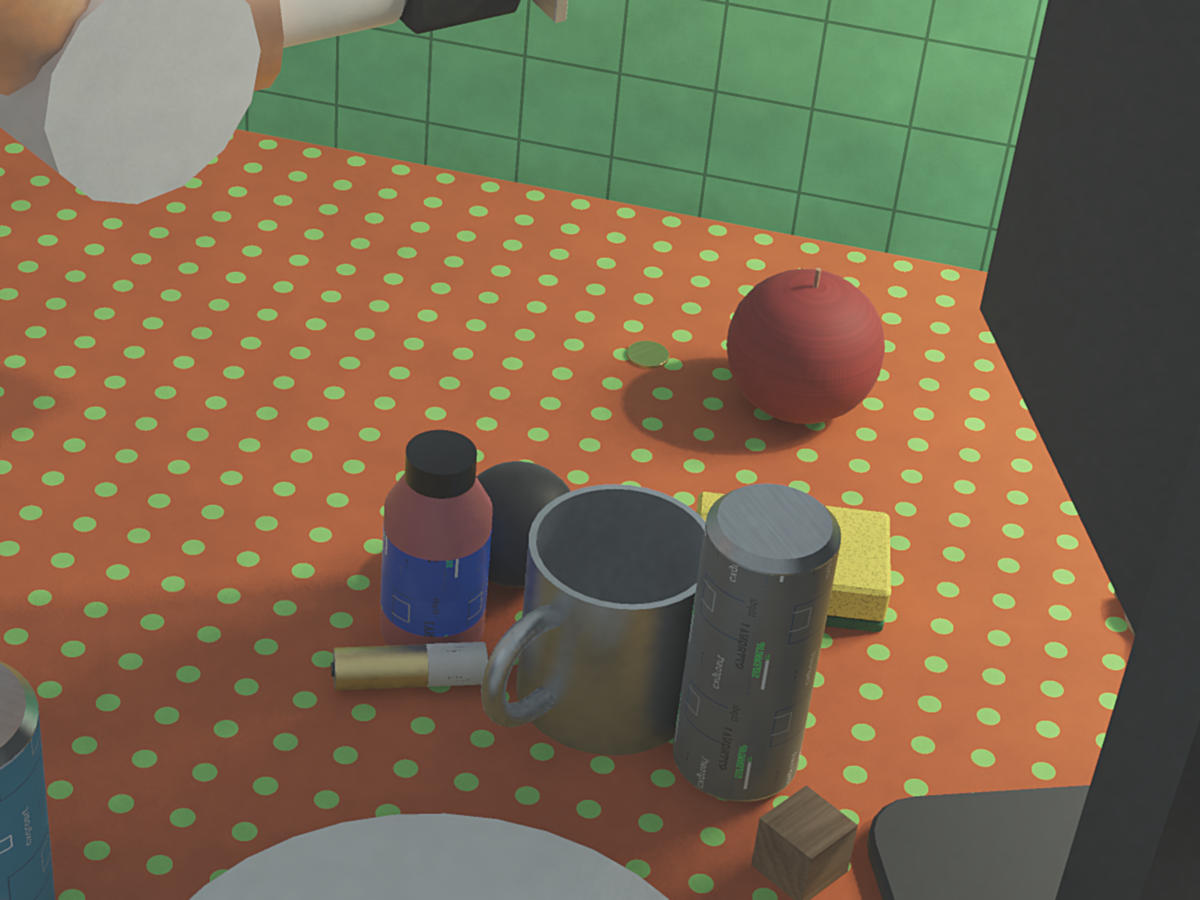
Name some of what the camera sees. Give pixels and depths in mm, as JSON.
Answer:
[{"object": "can", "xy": [755, 640], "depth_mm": 939}, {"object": "coin", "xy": [647, 354], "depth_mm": 1236}]

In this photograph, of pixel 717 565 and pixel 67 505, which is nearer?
pixel 717 565

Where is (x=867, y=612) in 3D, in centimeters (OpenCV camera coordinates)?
(12.0, 7.3, 108.0)

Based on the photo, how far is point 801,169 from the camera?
4.633 ft

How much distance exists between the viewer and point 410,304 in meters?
1.26

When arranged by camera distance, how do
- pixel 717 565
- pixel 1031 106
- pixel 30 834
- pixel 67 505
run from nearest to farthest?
pixel 30 834, pixel 717 565, pixel 1031 106, pixel 67 505

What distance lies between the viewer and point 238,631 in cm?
105.5

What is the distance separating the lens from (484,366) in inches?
48.02

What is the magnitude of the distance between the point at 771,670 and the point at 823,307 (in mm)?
267

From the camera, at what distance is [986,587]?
1119 mm

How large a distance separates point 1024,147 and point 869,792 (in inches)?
10.90

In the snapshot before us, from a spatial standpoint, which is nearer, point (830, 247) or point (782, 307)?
point (782, 307)

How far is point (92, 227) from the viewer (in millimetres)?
1287

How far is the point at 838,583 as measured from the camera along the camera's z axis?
107.5cm

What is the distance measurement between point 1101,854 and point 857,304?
37.1 cm

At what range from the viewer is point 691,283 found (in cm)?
129.3

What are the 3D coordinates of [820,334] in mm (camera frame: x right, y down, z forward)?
(106, -55, 1157)

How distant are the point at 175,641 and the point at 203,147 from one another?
0.23m
